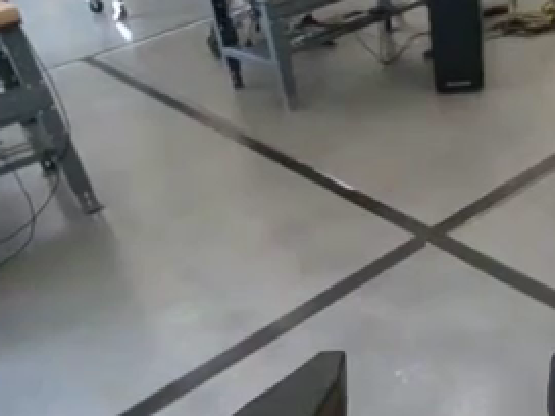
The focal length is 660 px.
pixel 531,200 depth (from camera):
2.44 metres
lens-to-pixel 392,127 distance:
3.29 metres
pixel 474,43 z distance from camera:
3.44 metres
pixel 525,286 depth (from camera):
2.01 metres
pixel 72,282 z distance from camera:
2.66 metres
pixel 111,19 camera distance:
6.04 metres
